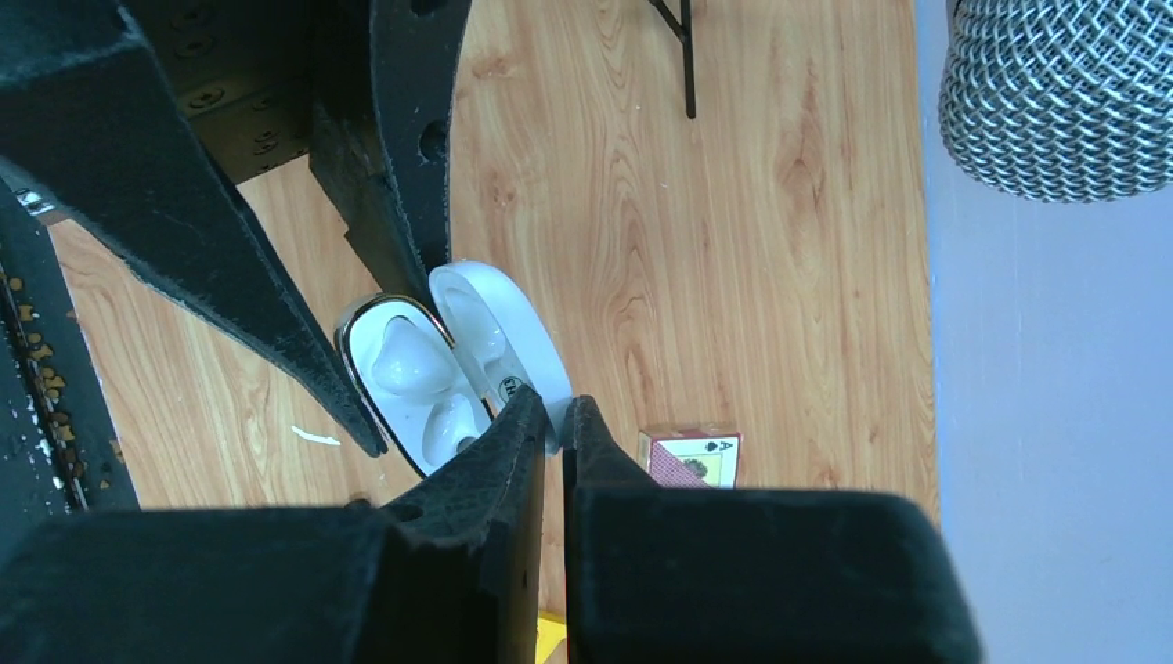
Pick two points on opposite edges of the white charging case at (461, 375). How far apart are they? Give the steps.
True span: about 4.3 cm
Endpoints: (375, 414), (548, 336)
Apparent span = sqrt((548 - 375)^2 + (414 - 336)^2) = 190 px
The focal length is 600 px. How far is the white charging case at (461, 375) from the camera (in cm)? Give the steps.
Distance = focal length * true span / apparent span = 600 * 4.3 / 190 = 13.6 cm
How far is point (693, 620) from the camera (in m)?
0.030
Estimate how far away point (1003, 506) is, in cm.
59.3
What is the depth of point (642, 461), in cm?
50.0
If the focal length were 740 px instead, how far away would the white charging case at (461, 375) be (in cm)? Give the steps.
Distance = focal length * true span / apparent span = 740 * 4.3 / 190 = 16.7 cm
